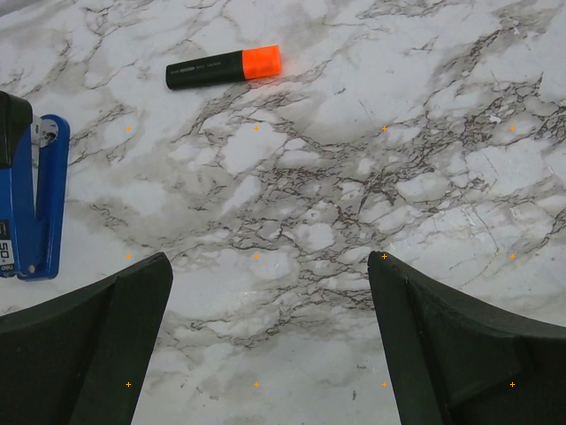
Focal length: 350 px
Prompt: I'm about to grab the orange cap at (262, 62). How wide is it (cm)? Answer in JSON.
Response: {"result_cm": 3.2}

